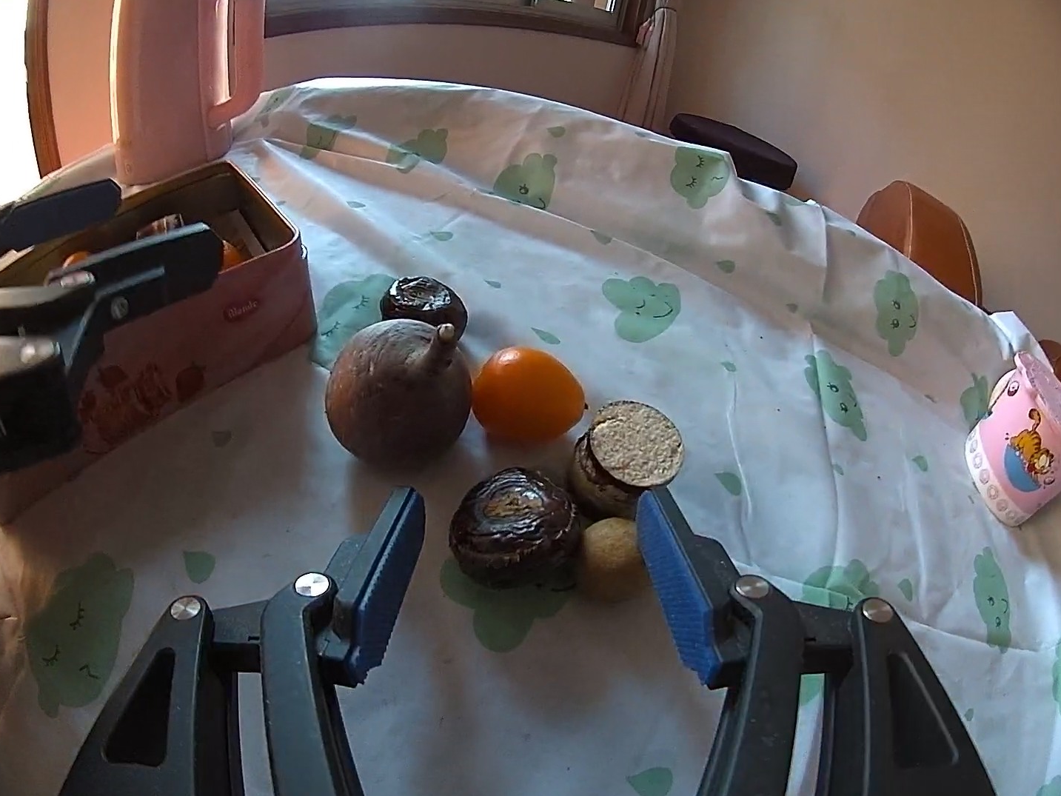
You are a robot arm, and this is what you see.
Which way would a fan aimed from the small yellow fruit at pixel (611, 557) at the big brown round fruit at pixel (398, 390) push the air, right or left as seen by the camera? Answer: left
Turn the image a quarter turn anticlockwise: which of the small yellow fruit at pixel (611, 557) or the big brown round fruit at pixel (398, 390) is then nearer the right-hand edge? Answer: the small yellow fruit
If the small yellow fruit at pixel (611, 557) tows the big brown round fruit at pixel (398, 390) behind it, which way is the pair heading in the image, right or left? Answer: right
